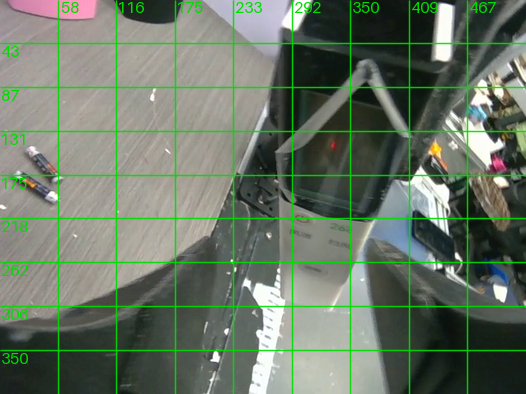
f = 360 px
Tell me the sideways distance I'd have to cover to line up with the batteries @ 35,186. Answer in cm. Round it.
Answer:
25 cm to the left
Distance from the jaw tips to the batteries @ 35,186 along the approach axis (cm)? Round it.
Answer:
14 cm
